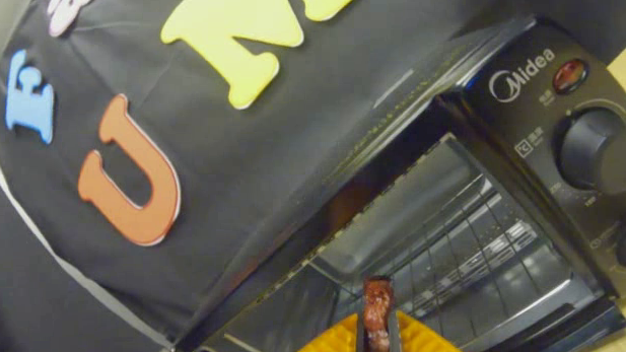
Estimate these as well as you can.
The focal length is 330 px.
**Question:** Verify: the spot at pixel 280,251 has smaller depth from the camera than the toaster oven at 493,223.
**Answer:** Yes

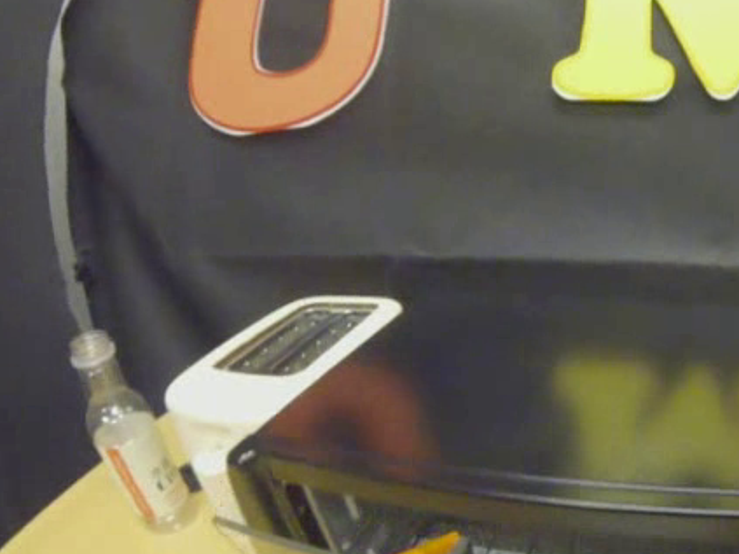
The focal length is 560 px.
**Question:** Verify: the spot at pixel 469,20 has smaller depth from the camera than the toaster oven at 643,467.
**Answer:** No

